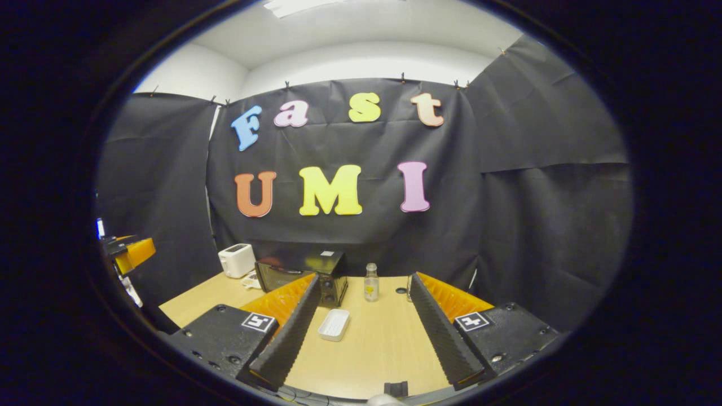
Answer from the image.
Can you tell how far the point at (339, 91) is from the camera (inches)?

35.0

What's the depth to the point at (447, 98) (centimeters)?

85.4

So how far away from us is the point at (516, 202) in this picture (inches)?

23.9

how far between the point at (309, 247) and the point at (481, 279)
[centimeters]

106.7

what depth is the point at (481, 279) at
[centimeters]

84.6

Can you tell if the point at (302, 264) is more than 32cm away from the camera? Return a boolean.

true

